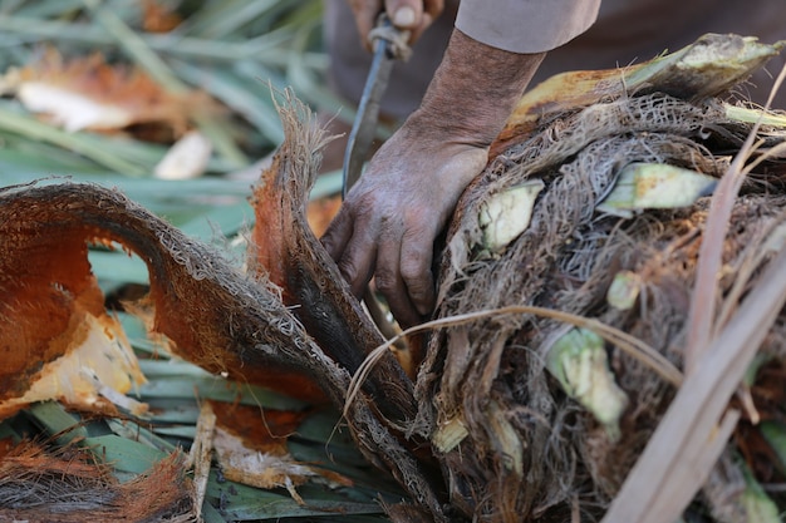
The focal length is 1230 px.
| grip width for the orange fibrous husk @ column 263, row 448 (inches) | 2.7 |
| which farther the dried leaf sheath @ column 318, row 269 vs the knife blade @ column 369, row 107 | knife blade |
